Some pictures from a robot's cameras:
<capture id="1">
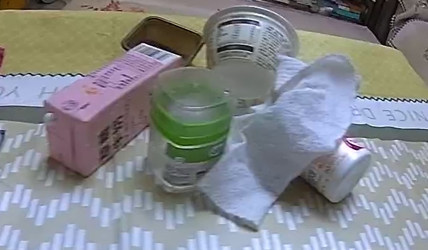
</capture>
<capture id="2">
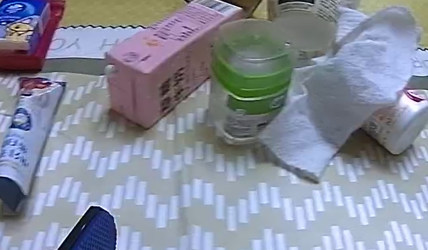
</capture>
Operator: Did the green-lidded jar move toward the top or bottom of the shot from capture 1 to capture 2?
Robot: top
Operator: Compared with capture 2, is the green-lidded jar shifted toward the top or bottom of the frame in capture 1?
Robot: bottom
